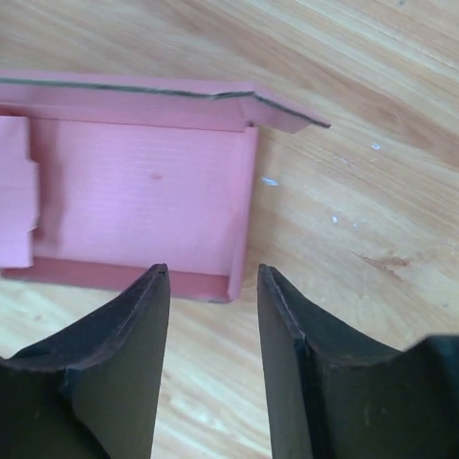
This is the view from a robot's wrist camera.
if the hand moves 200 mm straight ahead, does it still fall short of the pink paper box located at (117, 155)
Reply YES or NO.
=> NO
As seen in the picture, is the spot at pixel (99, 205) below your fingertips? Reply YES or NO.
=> NO.
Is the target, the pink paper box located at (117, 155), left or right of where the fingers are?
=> Left, judging by the image.
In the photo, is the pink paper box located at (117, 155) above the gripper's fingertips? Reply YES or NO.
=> YES.
